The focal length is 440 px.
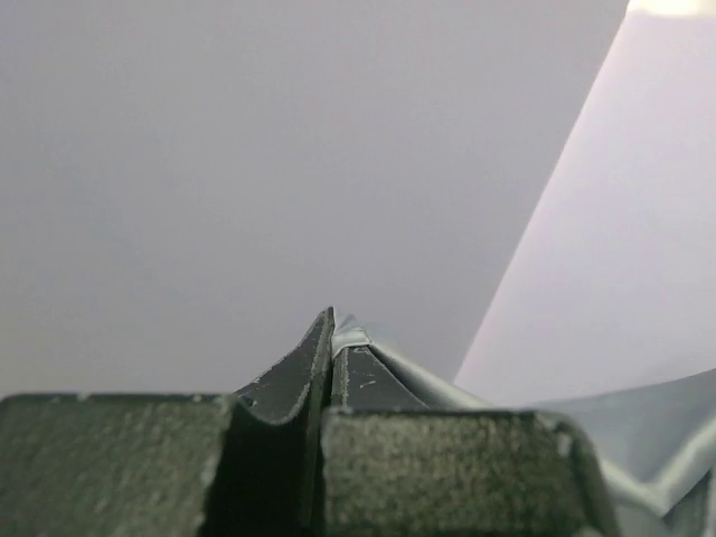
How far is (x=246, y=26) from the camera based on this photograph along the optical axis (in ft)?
0.98

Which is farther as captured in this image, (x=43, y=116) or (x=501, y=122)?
(x=501, y=122)

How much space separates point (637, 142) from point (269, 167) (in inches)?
20.08

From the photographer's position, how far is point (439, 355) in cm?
67.8

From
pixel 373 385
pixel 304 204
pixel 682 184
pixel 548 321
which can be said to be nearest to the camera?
pixel 373 385

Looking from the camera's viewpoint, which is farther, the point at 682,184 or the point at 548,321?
the point at 548,321

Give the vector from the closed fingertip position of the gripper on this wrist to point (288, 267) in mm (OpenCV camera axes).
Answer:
(-57, -21, 258)

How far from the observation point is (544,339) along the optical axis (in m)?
0.66

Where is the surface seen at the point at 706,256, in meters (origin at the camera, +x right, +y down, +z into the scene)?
(0.426, -0.018, 0.527)

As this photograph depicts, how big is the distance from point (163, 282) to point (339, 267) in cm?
17.6

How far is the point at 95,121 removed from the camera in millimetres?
266

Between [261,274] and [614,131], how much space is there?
0.53m

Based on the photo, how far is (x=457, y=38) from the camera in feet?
1.35

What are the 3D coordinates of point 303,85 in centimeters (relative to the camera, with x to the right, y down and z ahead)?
(-4.1, -14.5, 34.1)

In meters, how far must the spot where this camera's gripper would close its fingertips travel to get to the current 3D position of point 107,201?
0.22

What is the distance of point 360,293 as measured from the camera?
0.50 metres

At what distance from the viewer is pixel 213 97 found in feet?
1.00

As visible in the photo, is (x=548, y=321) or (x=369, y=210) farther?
(x=548, y=321)

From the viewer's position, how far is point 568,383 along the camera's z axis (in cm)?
63.5

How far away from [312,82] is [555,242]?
18.30 inches

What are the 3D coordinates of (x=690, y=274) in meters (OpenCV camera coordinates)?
(0.415, 0.004, 0.538)

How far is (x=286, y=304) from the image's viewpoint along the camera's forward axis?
1.406 feet

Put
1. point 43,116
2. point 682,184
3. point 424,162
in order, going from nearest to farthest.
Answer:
1. point 43,116
2. point 424,162
3. point 682,184

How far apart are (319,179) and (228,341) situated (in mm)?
169

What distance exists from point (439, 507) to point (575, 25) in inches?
25.17

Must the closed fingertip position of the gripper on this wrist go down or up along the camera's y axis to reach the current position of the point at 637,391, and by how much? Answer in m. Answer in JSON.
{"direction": "down", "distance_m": 0.139}

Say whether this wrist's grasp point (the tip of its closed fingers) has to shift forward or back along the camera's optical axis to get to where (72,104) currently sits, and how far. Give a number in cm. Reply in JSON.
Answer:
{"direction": "forward", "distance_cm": 10.5}
